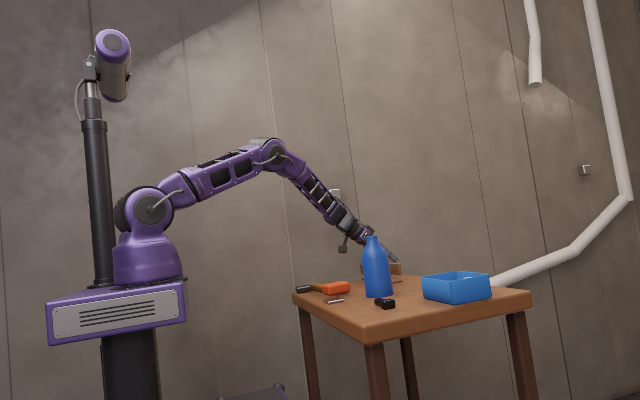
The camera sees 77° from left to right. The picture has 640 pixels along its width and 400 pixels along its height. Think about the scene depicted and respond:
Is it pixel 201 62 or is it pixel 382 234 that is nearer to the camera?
pixel 201 62

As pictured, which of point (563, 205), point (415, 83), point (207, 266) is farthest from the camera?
point (563, 205)

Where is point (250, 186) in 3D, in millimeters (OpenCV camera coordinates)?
(-258, -50, 1500)

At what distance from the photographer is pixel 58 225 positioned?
51.40 inches

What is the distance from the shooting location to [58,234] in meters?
1.303

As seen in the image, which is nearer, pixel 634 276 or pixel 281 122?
pixel 281 122

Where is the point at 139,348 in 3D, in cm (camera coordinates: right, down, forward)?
(-36.5, 30.0, 81.6)

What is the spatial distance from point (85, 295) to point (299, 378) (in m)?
0.916

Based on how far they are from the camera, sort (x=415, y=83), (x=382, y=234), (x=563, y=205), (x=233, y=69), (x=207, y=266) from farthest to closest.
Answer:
1. (x=563, y=205)
2. (x=415, y=83)
3. (x=382, y=234)
4. (x=233, y=69)
5. (x=207, y=266)

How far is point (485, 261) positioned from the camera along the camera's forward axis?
5.772ft

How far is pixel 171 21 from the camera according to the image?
1.484 m

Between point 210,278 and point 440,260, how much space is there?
93.2 centimetres

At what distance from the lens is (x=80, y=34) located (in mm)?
1389

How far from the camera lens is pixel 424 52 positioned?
179.0 cm

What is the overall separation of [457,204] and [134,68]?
138.0 cm

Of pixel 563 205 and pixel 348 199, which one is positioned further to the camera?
pixel 563 205

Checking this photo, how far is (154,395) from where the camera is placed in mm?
824

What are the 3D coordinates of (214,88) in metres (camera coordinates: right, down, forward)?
(-0.392, -0.414, 1.502)

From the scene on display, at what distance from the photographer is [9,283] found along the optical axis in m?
1.250

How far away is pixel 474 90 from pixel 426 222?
0.665 metres

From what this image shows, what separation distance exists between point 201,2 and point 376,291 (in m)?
1.249

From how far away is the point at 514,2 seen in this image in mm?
1975

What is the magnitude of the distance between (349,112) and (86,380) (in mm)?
1320
